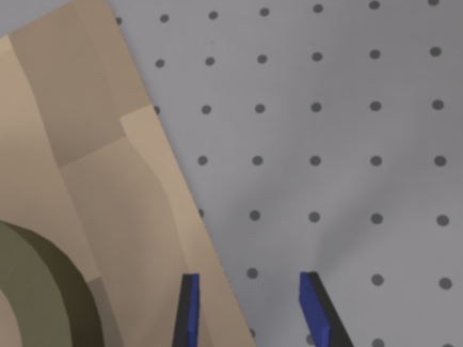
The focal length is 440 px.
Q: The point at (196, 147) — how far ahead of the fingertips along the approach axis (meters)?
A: About 0.040 metres.
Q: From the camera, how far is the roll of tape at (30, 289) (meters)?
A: About 0.142 metres.
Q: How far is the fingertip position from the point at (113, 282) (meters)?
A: About 0.052 metres.
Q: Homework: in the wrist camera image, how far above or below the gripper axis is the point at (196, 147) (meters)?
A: Up: 0.038 metres.
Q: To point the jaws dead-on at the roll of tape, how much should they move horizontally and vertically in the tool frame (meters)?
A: Left: 0.071 metres and down: 0.000 metres.
